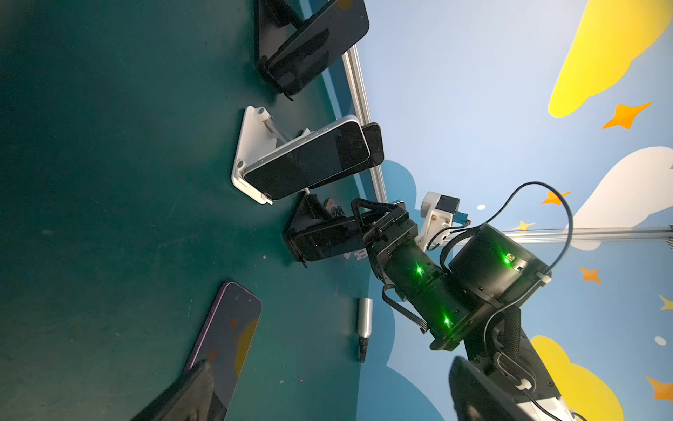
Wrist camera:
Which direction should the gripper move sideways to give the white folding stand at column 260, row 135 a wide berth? right
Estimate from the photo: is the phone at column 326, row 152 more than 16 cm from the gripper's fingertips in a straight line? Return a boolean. true
